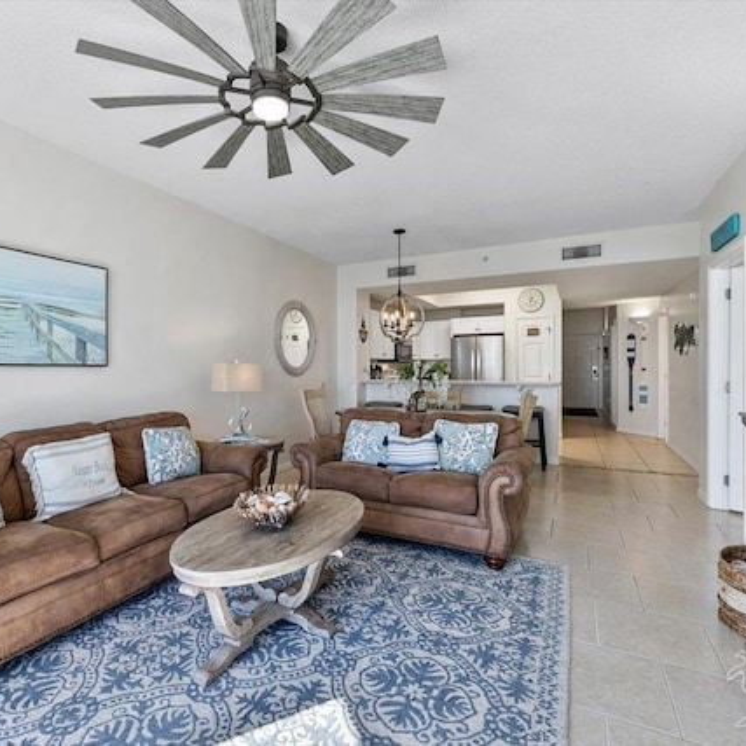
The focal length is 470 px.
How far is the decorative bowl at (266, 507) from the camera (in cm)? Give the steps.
Endpoints: (233, 505), (303, 505)
Actual size ≈ 33.2 cm
Size in pixels = 303 - 233 = 70 px
Distance = focal length · actual size / size in pixels = 470 · 33.2 / 70 = 222.9 cm
